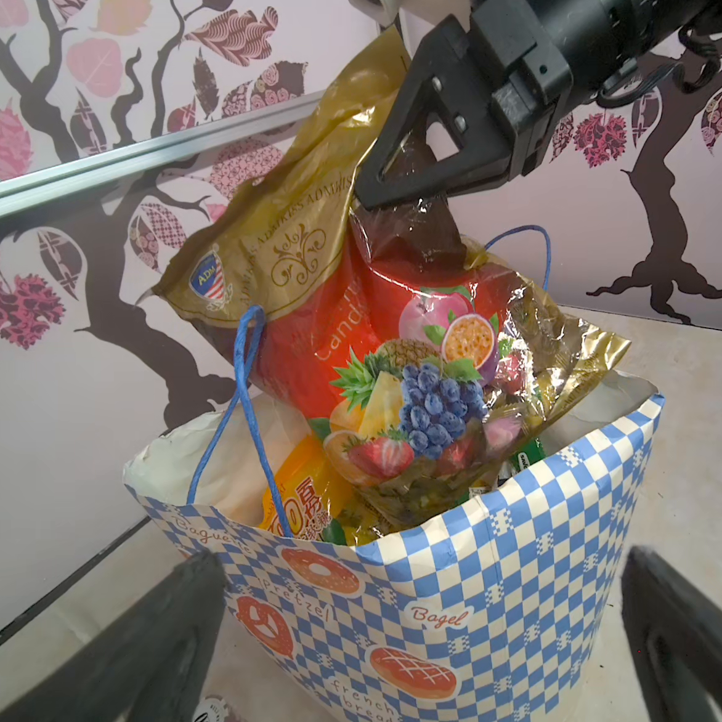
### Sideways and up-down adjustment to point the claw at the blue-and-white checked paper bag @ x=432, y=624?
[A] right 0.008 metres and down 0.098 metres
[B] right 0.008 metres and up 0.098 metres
[A]

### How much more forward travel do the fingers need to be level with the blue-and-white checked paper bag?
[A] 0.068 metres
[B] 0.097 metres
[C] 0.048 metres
[C]

